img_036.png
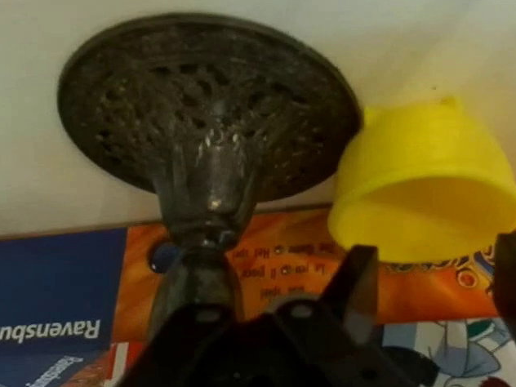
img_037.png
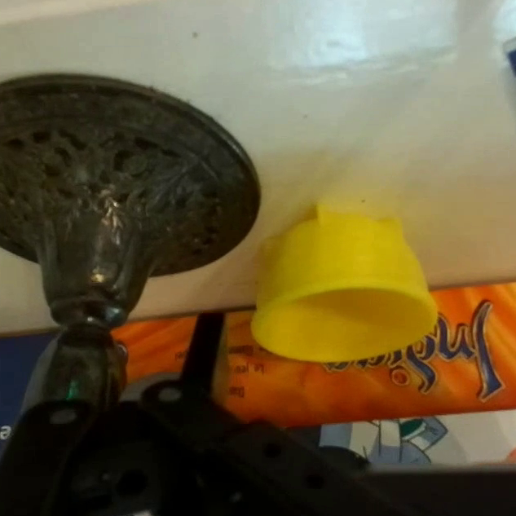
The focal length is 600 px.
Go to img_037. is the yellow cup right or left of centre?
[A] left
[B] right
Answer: [B]
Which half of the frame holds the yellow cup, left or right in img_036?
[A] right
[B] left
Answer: [A]
